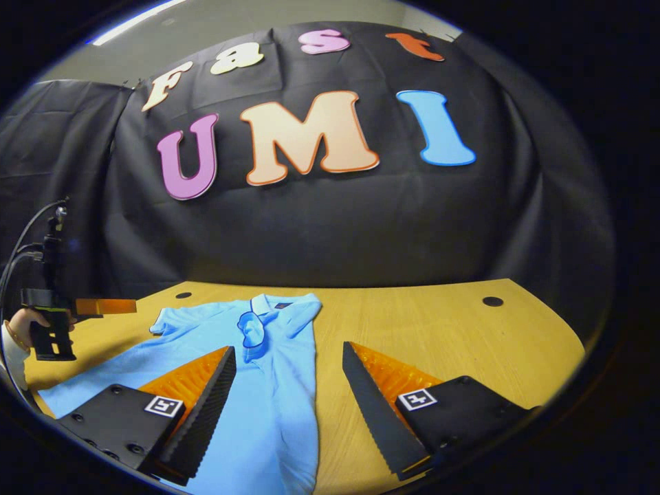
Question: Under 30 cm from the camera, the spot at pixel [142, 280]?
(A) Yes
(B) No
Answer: B

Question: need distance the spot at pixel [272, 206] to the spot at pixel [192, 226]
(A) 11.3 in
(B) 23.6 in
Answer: A

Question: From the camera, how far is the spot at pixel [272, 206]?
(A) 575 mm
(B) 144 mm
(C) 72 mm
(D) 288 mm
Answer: A

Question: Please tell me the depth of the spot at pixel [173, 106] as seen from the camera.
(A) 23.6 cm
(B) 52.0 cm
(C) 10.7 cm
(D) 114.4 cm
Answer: B

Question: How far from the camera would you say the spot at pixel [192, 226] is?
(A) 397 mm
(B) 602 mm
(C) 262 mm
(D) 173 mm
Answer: B

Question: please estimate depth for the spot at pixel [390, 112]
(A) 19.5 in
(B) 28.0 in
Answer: A

